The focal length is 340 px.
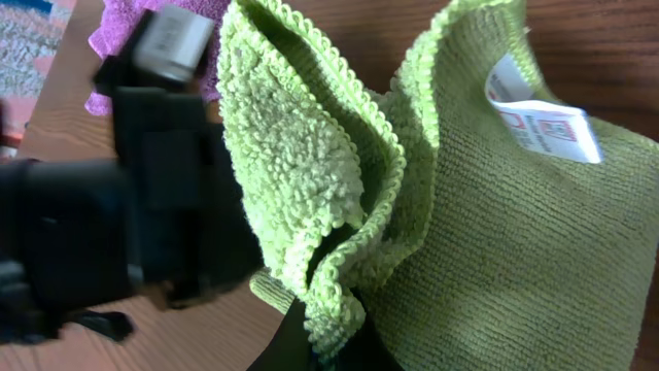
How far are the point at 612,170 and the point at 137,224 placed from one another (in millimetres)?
155

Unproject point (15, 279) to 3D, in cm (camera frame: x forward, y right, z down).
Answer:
(9.7, -9.0, 2.8)

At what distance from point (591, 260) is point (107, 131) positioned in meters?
0.458

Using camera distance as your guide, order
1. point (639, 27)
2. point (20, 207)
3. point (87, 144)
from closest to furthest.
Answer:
point (20, 207) → point (639, 27) → point (87, 144)

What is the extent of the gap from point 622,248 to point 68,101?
0.636 m

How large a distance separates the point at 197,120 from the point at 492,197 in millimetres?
104

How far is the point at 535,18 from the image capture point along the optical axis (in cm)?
16.0

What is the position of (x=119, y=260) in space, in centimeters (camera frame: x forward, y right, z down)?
(10.8, -6.7, 2.5)

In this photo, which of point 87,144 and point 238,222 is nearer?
point 238,222

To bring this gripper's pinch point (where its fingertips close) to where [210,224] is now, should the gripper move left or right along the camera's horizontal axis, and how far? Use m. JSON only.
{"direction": "left", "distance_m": 0.039}

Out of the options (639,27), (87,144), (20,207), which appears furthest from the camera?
(87,144)

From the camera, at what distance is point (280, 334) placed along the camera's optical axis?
0.209ft

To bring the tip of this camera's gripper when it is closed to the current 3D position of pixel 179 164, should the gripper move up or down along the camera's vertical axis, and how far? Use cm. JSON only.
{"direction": "up", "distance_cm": 4.1}

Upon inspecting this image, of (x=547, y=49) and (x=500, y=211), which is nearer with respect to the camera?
(x=500, y=211)

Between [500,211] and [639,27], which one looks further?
[639,27]

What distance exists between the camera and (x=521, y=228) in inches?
4.47

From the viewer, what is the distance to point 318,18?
0.244 metres

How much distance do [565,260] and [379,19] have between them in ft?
0.565

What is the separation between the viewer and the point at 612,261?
0.112 meters

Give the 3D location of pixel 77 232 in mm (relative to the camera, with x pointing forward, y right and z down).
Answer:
(104, -78, 15)

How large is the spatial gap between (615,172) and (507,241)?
1.76 inches

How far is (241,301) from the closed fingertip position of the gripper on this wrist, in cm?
14.2

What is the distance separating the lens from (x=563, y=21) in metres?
0.153

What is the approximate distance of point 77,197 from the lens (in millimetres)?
108

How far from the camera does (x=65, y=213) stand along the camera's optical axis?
0.343 ft

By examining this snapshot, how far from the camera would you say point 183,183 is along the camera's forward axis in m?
0.104

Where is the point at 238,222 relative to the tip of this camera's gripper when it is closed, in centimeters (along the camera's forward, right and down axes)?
(2.5, -3.1, -2.1)
